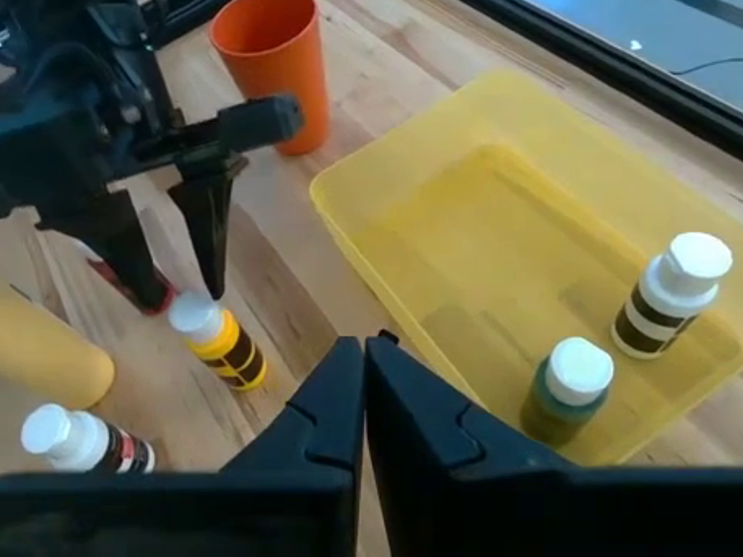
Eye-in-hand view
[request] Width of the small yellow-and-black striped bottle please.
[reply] 0.032 m
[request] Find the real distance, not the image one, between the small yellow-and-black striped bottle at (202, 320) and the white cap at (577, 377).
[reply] 0.194 m
